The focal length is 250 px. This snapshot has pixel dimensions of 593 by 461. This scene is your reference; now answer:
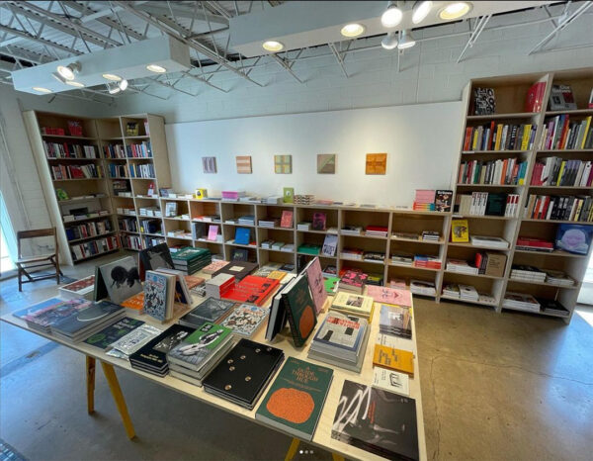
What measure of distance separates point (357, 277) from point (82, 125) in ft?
19.0

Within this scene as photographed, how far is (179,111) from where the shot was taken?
4.23 metres

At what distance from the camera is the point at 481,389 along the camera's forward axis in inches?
79.0

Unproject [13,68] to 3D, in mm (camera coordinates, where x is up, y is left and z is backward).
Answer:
(2305, 4039, -3557)

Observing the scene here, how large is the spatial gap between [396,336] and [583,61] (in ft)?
11.1

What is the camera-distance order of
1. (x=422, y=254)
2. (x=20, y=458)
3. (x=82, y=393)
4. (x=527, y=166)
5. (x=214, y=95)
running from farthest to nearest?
(x=214, y=95)
(x=422, y=254)
(x=527, y=166)
(x=82, y=393)
(x=20, y=458)

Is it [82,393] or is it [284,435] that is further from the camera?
[82,393]

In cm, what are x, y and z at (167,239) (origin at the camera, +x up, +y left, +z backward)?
(-17, 235, -455)

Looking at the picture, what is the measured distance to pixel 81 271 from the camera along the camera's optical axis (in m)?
4.30

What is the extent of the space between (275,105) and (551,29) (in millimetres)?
3079

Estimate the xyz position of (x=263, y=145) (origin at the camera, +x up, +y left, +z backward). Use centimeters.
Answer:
(127, 50, -374)

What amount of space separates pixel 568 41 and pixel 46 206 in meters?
7.46

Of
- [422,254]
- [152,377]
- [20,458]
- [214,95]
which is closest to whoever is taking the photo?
[152,377]

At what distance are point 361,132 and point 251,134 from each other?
163 centimetres

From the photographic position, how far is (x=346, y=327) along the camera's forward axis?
1.40 m

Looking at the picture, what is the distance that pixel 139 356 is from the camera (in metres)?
1.25

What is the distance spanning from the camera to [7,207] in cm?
397

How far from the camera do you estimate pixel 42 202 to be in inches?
169

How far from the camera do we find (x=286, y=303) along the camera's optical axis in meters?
1.27

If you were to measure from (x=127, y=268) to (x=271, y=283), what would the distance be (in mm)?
1054

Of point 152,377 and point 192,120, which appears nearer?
point 152,377

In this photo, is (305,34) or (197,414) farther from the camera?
(197,414)

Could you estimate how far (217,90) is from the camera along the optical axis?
154 inches
